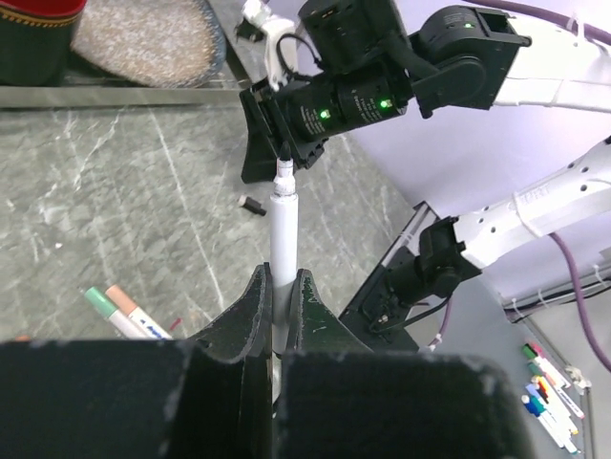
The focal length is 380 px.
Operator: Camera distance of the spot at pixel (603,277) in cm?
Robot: Around 67 cm.
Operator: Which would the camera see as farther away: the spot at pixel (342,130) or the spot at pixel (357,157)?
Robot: The spot at pixel (357,157) is the farther one.
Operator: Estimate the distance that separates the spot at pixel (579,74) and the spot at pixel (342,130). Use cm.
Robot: Somewhere around 20 cm.
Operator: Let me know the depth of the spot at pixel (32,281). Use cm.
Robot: 32 cm from the camera.
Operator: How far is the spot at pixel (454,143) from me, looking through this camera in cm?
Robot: 74 cm from the camera.
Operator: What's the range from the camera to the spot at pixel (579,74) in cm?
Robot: It's about 30 cm away.
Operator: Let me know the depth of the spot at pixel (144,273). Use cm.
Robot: I'd say 38 cm.
